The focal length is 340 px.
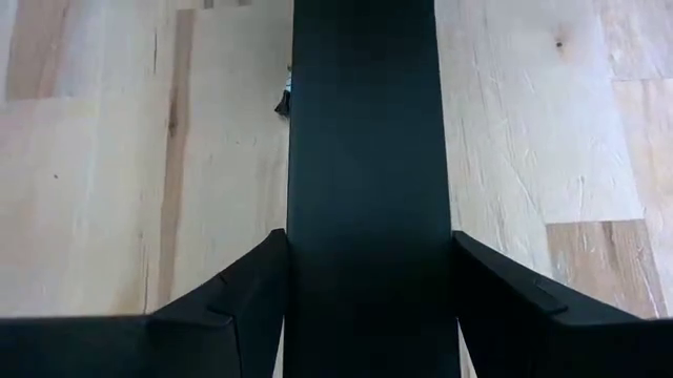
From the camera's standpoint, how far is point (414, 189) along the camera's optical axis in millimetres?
100

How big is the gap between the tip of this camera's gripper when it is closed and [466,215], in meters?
0.061

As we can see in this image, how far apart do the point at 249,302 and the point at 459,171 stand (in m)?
0.118

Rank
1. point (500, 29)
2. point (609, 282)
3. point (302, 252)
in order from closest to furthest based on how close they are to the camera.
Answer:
point (302, 252) → point (609, 282) → point (500, 29)

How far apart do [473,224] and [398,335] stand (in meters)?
0.076

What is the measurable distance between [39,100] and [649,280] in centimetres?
29.6

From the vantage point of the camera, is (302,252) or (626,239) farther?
(626,239)

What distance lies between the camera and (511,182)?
0.151 meters

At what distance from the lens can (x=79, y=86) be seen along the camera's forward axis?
0.564 feet

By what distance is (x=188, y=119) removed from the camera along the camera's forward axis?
0.542 feet

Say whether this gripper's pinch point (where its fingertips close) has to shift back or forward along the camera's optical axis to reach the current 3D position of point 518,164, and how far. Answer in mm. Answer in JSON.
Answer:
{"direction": "forward", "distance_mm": 44}

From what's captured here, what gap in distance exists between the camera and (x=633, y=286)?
140mm

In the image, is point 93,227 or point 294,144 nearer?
point 294,144

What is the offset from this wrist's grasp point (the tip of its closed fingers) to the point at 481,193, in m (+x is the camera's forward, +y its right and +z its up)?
(0.041, 0.053, 0.017)

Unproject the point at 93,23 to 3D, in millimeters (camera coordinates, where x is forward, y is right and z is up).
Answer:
(179, -131, 89)

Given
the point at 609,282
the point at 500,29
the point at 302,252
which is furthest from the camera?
the point at 500,29

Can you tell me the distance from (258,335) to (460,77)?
14.7 cm

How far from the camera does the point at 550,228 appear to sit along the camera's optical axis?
5.76 inches

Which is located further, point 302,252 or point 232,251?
point 232,251

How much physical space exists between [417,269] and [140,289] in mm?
124

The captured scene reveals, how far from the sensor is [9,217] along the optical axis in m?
0.159

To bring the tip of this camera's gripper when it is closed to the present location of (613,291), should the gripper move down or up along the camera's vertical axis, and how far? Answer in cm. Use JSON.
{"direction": "down", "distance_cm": 2.4}

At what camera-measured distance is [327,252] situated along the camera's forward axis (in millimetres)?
96

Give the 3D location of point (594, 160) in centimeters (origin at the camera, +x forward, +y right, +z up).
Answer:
(15.2, 11.7, 1.4)

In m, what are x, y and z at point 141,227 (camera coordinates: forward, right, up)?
(0.155, -0.090, -0.017)

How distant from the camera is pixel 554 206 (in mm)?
148

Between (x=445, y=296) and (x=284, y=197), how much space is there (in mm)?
86
